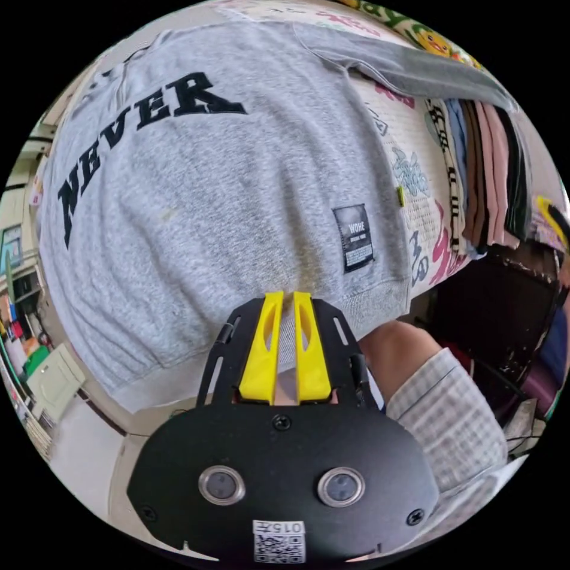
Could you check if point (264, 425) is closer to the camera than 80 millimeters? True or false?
true
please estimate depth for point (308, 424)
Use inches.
about 1.7 inches
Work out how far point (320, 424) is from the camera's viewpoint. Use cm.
about 4.3 centimeters
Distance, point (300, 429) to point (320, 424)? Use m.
about 0.007 meters
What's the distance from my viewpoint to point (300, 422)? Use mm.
about 44 millimeters
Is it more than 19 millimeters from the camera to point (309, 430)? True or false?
true
